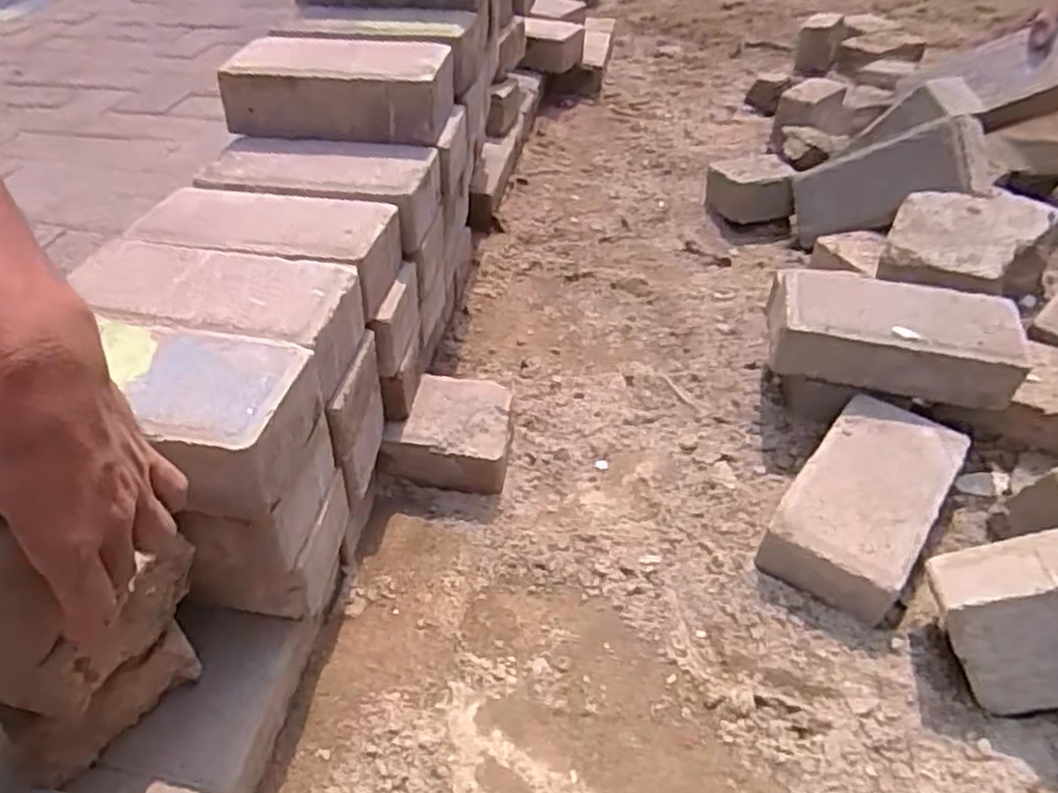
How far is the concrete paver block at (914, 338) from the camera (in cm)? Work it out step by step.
Edges: (768, 317), (1030, 360)
Physical size ≈ 25.7 cm
Size in pixels = √((1030 - 768)² + (360 - 317)²) = 266 px
Focal length ≈ 770 px
Distance = focal length · physical size / size in pixels = 770 · 25.7 / 266 = 74.4 cm
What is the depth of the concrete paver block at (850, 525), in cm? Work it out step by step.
Edges: (908, 411), (817, 601)
Physical size ≈ 18.4 cm
Size in pixels = √((908 - 817)² + (601 - 411)²) = 211 px
Distance = focal length · physical size / size in pixels = 770 · 18.4 / 211 = 67.1 cm
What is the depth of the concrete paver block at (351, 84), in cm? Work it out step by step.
Edges: (218, 86), (453, 96)
Physical size ≈ 22.9 cm
Size in pixels = √((453 - 218)² + (96 - 86)²) = 235 px
Distance = focal length · physical size / size in pixels = 770 · 22.9 / 235 = 75.0 cm
